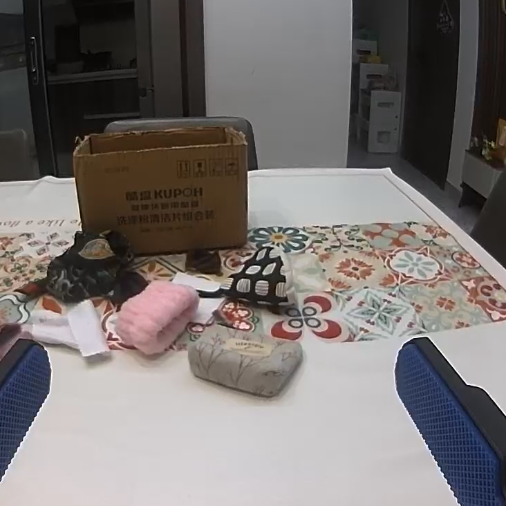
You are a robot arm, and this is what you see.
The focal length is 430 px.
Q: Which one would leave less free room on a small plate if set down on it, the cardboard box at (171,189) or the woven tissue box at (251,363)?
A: the cardboard box
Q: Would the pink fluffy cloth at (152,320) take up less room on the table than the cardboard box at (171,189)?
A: yes
